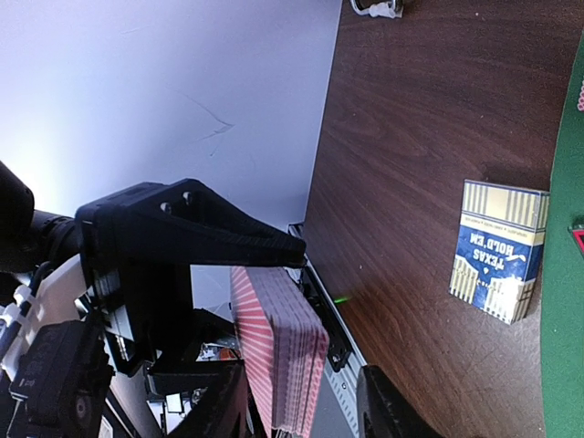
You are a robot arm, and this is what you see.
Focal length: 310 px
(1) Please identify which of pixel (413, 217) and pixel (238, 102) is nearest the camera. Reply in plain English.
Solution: Pixel (413, 217) is nearer.
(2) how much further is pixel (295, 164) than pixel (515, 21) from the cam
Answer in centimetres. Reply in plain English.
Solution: by 42.3 cm
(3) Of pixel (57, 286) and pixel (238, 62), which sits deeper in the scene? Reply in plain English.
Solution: I'd go with pixel (238, 62).
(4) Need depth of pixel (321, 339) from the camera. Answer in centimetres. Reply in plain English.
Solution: About 9.0 cm.
